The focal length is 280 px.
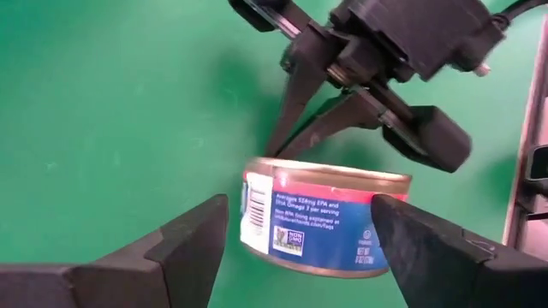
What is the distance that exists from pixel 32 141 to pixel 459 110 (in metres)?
0.37

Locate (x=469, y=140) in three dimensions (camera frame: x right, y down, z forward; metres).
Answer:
(0.117, -0.010, 0.167)

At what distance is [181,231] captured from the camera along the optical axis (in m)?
0.07

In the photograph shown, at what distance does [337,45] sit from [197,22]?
0.422ft

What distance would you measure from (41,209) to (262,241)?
0.14 meters

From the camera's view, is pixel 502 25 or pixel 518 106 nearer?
pixel 502 25

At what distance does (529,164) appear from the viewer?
11.59 inches

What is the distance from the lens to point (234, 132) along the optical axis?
209 mm

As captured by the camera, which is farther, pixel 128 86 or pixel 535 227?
pixel 535 227

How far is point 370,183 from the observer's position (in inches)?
4.30

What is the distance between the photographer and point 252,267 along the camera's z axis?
187 millimetres

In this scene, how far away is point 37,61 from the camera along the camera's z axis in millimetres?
182

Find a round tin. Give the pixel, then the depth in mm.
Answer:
(325, 227), 109 mm

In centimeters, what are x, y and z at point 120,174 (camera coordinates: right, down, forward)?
(-10.1, 1.1, 17.9)

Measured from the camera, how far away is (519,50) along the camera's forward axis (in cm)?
35.8

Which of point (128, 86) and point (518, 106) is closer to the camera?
point (128, 86)

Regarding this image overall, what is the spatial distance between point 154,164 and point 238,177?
5.7 centimetres

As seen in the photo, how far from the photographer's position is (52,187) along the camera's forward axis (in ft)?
0.54
